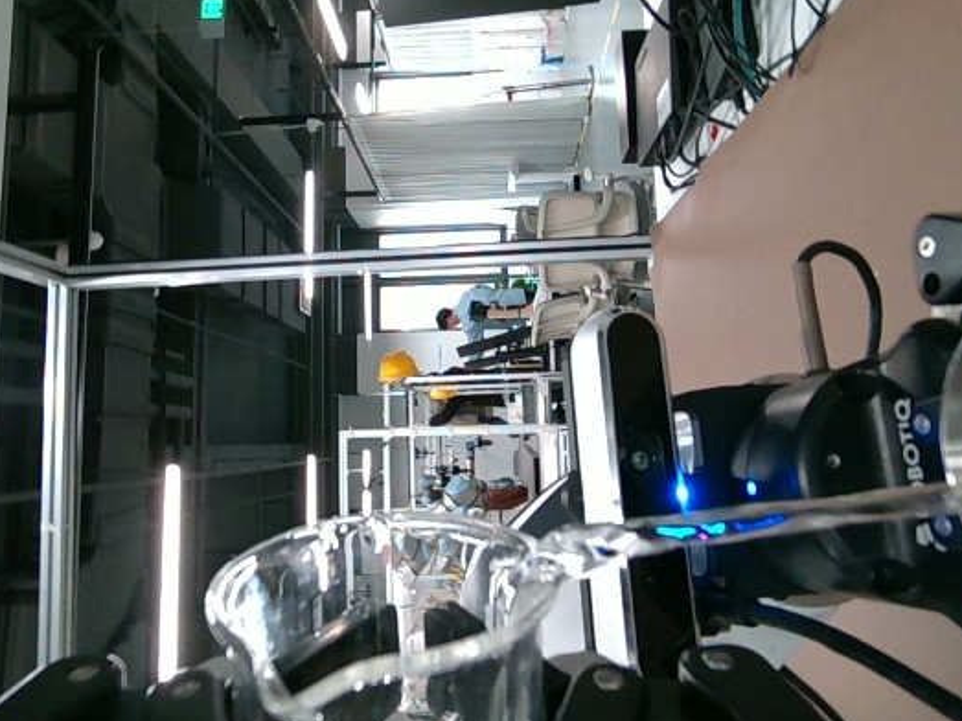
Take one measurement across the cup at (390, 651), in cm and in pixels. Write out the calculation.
Actual size: about 4.8 cm
Edge pixels: (229, 651), (539, 651)
Apparent size = 539 - 229 = 310 px
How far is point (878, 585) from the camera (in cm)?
18.7
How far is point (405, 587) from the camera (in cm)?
13.7
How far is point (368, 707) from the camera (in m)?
0.101
